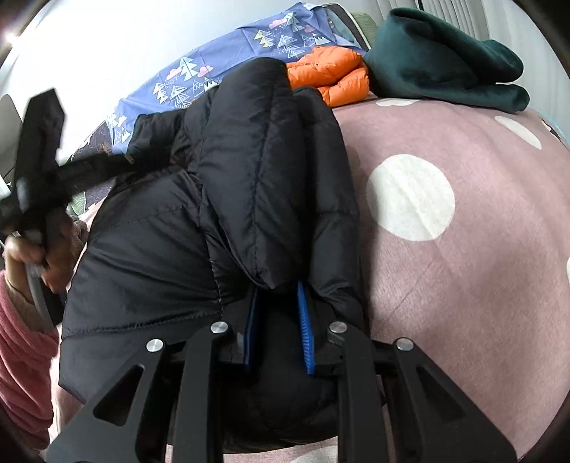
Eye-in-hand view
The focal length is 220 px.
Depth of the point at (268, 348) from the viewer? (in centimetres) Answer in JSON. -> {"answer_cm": 9.1}
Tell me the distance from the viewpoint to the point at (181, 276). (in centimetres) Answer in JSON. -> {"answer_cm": 12.7}
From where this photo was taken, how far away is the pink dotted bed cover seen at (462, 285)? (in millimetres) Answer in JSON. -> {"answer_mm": 84}
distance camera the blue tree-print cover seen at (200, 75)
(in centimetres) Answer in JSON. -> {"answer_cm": 84.1}
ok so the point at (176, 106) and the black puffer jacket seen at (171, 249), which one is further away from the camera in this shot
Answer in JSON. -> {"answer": "point at (176, 106)"}
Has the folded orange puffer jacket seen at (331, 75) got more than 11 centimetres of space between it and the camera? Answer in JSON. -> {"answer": true}
